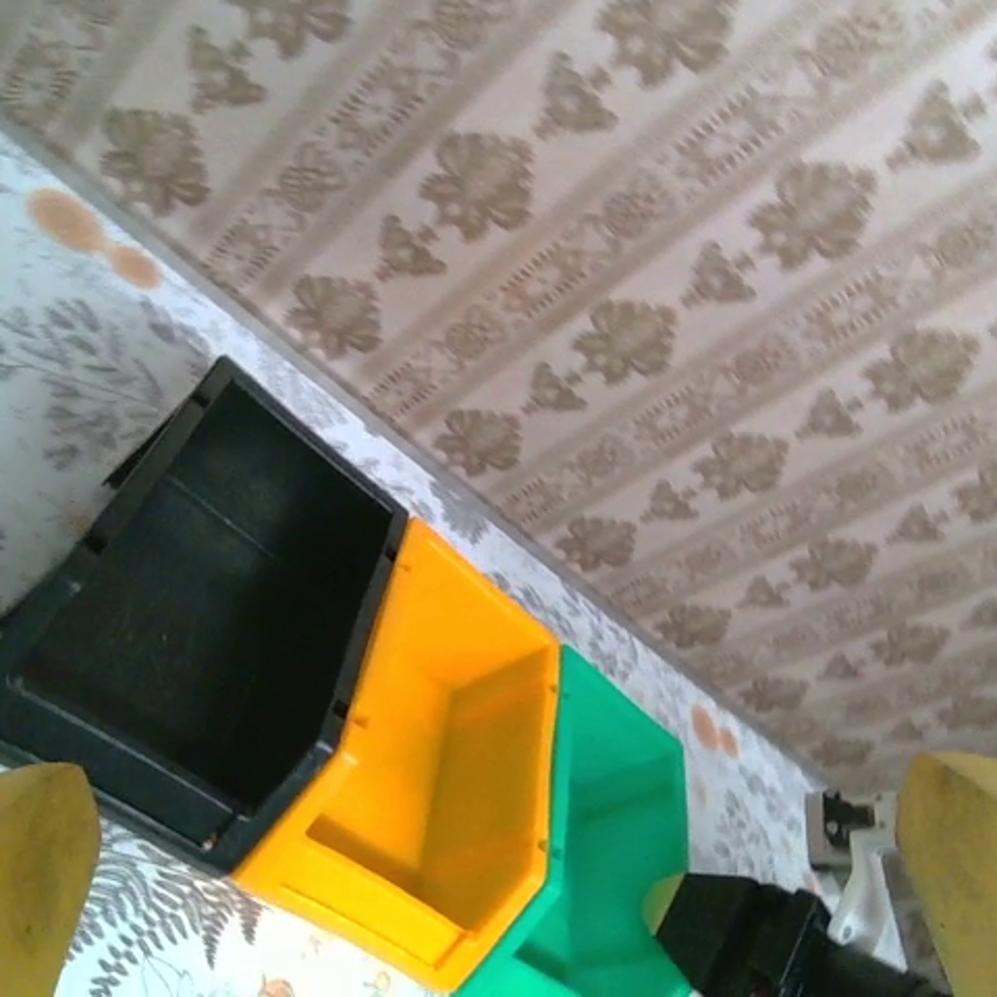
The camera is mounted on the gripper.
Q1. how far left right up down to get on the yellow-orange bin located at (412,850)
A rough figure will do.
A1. left by 4 cm, down by 27 cm

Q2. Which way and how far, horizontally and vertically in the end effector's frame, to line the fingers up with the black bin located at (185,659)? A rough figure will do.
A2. left by 14 cm, down by 15 cm

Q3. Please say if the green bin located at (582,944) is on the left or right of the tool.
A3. right

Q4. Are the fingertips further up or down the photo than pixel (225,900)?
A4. up

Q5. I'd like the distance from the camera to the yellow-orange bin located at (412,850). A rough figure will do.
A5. 41 cm

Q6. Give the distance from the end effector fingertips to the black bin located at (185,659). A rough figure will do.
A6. 31 cm

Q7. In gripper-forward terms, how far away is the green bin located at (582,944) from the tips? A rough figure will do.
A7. 23 cm

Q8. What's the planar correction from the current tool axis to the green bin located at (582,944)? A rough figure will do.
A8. right by 5 cm, down by 35 cm

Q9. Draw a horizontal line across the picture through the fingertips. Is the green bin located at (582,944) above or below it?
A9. below

